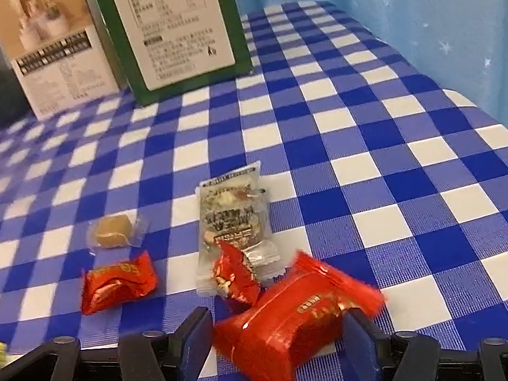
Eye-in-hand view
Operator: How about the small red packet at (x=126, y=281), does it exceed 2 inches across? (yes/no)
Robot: No
